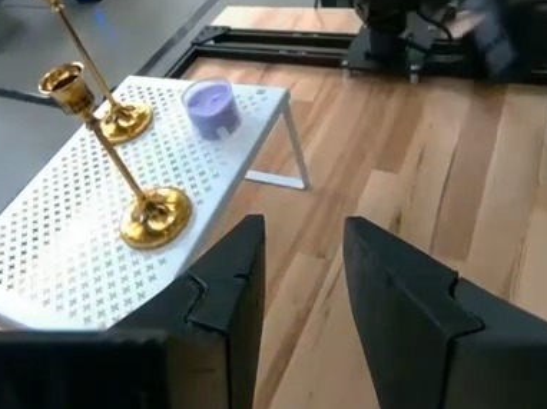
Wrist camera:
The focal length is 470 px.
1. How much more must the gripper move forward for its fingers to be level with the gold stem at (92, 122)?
0.226 m
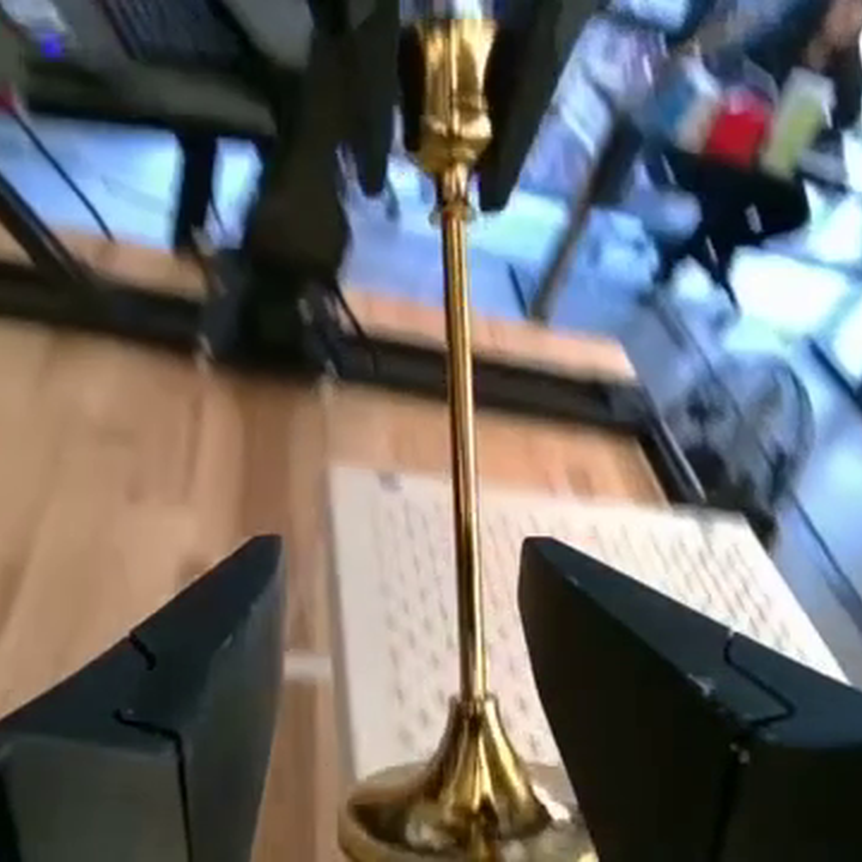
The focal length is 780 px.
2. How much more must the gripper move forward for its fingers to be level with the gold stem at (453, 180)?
0.105 m
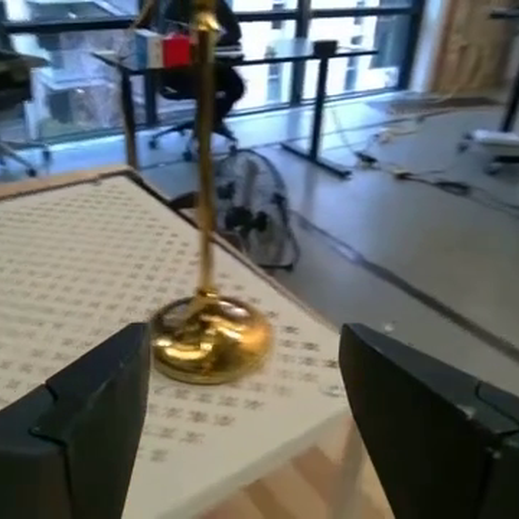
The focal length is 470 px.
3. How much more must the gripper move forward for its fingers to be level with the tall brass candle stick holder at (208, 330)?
0.111 m
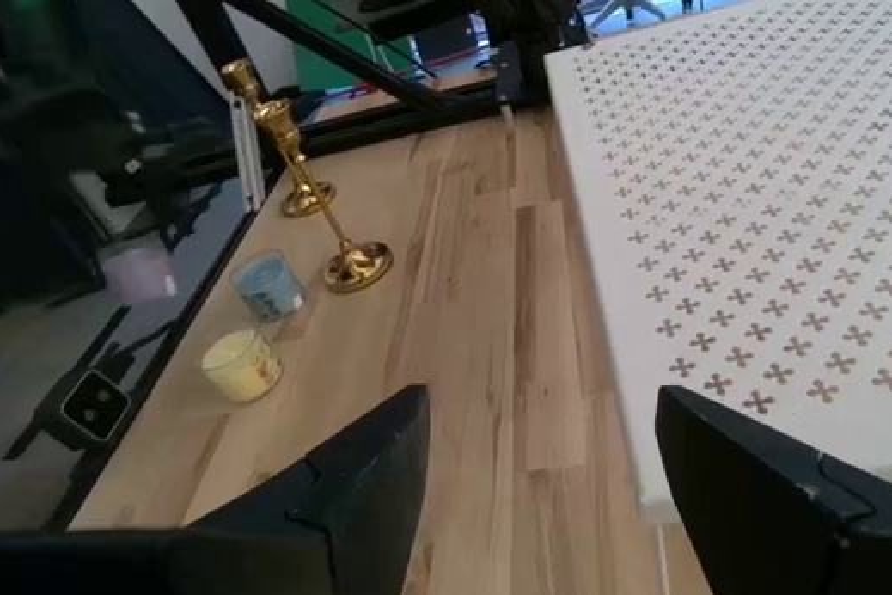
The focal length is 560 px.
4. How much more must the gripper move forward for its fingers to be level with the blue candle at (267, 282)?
0.363 m
